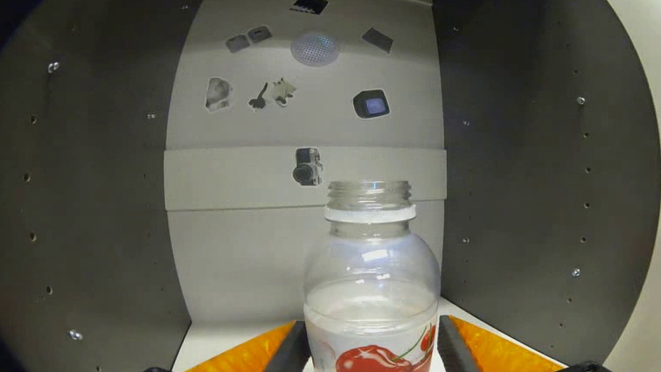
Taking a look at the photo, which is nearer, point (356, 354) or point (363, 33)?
point (356, 354)

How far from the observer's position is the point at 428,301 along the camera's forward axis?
0.099 meters

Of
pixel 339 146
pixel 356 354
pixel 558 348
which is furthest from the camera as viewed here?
pixel 339 146

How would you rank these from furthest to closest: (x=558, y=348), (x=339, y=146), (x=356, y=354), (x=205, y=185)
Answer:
(x=339, y=146)
(x=205, y=185)
(x=558, y=348)
(x=356, y=354)

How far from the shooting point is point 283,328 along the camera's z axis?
0.134m

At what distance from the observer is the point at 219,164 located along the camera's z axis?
0.294m

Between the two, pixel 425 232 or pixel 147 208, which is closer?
pixel 147 208

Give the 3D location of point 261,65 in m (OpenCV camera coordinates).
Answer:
(-0.090, -0.170, 0.310)

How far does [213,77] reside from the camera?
29.7cm

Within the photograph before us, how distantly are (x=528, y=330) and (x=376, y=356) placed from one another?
0.217 metres

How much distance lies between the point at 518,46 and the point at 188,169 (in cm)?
38.4

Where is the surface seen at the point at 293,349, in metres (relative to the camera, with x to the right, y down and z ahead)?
(-0.021, 0.090, 0.113)

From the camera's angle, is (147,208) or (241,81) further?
(241,81)

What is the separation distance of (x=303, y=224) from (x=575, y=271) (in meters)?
0.282

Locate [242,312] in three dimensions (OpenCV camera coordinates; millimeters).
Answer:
(-114, 173, 297)

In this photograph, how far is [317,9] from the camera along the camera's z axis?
0.322 metres

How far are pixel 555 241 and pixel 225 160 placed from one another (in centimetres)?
34.4

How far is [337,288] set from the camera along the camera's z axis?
0.102m

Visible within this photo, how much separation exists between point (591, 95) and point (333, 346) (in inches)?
10.11

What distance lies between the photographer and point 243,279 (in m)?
0.298

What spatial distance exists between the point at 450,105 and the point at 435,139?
5.8 cm

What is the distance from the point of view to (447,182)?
1.142 ft

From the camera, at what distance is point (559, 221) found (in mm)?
173
